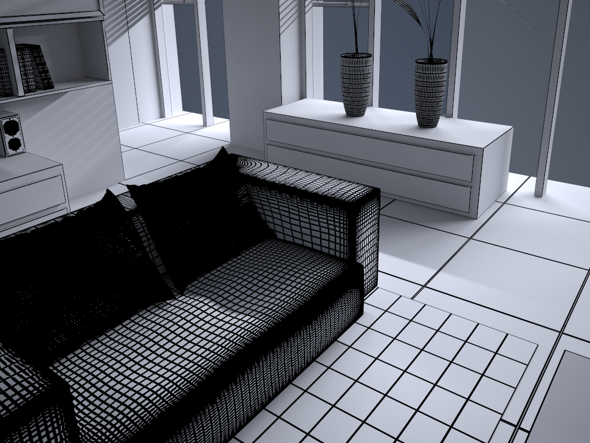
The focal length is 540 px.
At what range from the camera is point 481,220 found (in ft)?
10.5

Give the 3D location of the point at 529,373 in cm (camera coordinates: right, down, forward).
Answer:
(86, 55, 204)

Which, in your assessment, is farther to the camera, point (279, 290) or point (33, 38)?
point (33, 38)

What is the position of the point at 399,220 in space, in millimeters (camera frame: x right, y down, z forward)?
(630, -5, 3238)

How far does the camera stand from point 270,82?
4229mm

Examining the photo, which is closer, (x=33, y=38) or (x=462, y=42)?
(x=33, y=38)

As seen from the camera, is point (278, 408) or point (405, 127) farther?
point (405, 127)

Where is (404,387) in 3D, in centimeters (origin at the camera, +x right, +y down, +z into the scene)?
(39, 59, 199)

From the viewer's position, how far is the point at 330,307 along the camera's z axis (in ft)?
6.57

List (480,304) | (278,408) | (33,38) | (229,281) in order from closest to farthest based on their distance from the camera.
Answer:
(278,408) → (229,281) → (480,304) → (33,38)

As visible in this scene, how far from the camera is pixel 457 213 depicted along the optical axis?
3294 mm

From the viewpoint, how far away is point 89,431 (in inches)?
57.0

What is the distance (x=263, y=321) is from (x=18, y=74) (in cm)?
209

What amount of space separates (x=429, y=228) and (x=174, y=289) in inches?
65.3

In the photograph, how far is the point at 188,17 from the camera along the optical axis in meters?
9.60

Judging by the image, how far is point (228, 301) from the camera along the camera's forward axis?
1.97 metres

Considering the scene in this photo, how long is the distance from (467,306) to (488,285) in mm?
219

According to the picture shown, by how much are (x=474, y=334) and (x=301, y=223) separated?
840 millimetres

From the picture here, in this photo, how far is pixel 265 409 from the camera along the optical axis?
1.91 meters

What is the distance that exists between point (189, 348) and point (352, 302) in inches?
27.0

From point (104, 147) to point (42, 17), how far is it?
3.52ft

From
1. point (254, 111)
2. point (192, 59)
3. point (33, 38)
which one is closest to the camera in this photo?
point (33, 38)

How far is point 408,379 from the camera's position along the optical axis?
202cm
